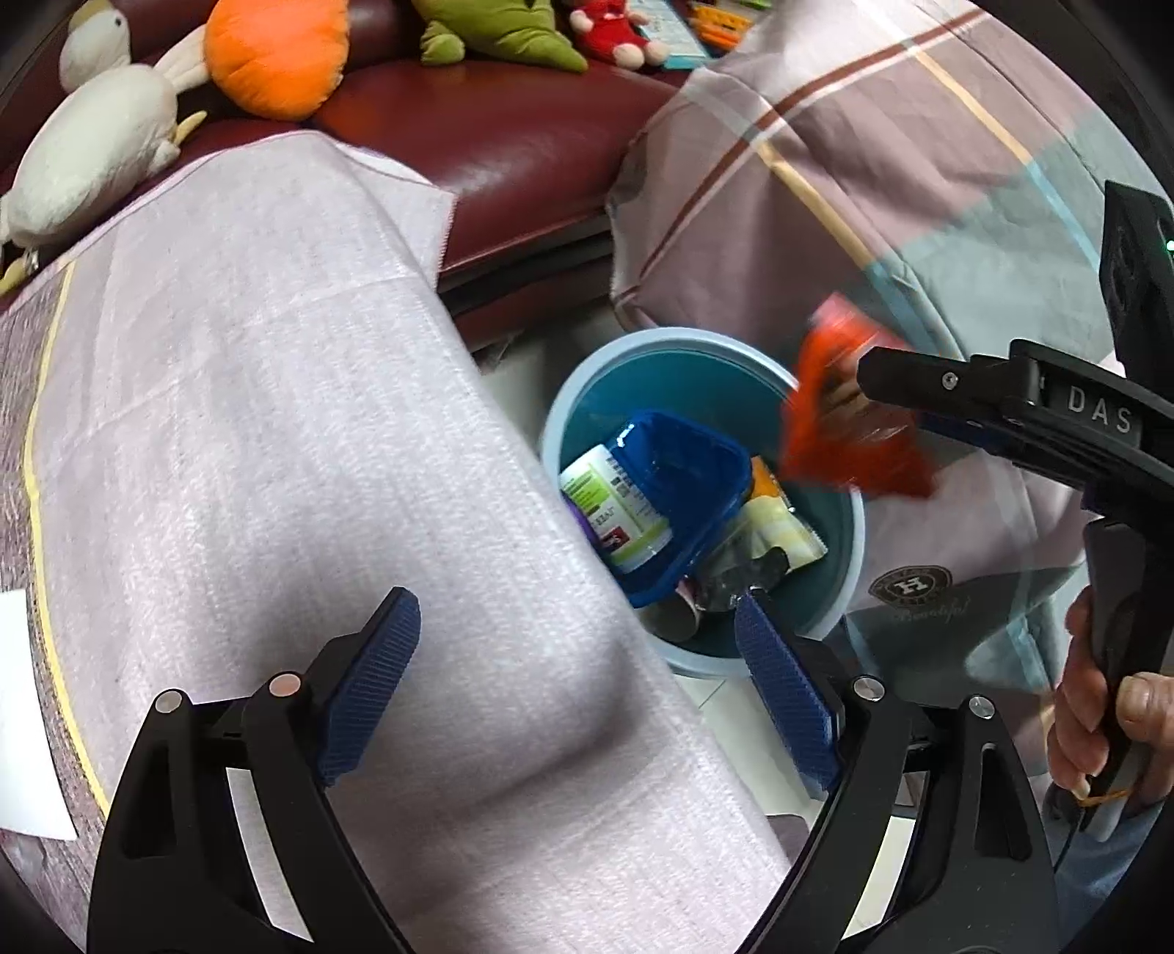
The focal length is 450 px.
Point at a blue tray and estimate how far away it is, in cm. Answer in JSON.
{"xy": [683, 500], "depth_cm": 37.4}
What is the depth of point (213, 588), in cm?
12.4
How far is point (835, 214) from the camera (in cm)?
24.5
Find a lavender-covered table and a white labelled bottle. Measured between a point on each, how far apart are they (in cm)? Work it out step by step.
Lavender-covered table: at (257, 441), depth ≈ 14.9 cm
White labelled bottle: at (613, 507), depth ≈ 31.6 cm
Offset across the image ≈ 15.9 cm
Depth offset = 31.6 − 14.9 = 16.7 cm
Total distance = √(offset across the image² + depth offset²) = √(15.9² + 16.7²) = 23.1 cm
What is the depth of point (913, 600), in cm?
31.9
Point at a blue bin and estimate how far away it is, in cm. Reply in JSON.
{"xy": [852, 529], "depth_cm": 27.4}
